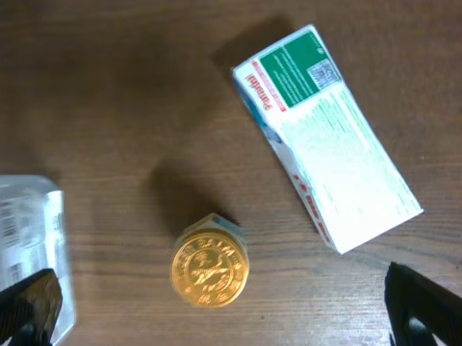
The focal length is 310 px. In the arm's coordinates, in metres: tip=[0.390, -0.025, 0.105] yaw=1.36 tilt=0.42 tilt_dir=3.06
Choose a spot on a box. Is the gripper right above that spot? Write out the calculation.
Box: pixel (359, 200)
Where the gripper would land: (217, 240)
Offset right in the picture ≈ 0.077 m
Offset up in the picture ≈ 0.019 m
Picture right, in the arm's axes = (cos(yaw), sin(yaw)) = (cos(1.36), sin(1.36)) = (0.209, 0.978)
Picture up, in the arm's axes = (-sin(yaw), cos(yaw)) = (-0.978, 0.209)
Move = offset right · picture right + offset up · picture up = 0.077 · (0.209, 0.978) + 0.019 · (-0.978, 0.209) = (-0.002, 0.079) m
New position = tip + move = (0.390, -0.025) + (-0.002, 0.079) = (0.388, 0.054) m
Length of the move = √((-0.002)² + 0.079²) = 0.079 m
Lined up (within 0.02 m)? 0.079 ≥ 0.02, so no
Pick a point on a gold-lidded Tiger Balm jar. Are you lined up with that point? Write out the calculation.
Gold-lidded Tiger Balm jar: pixel (211, 260)
Where the gripper would land: (217, 240)
Offset right in the picture ≈ -0.003 m
Offset up in the picture ≈ -0.011 m
Picture right, in the arm's axes = (cos(yaw), sin(yaw)) = (cos(1.36), sin(1.36)) = (0.209, 0.978)
Picture up, in the arm's axes = (-sin(yaw), cos(yaw)) = (-0.978, 0.209)
Move = offset right · picture right + offset up · picture up = -0.003 · (0.209, 0.978) + (-0.011) · (-0.978, 0.209) = (0.010, -0.005) m
New position = tip + move = (0.390, -0.025) + (0.010, -0.005) = (0.400, -0.030) m
Length of the move = √(0.010² + (-0.005)²) = 0.011 m
Lined up (within 0.02 m)? 0.011 < 0.02, so yes
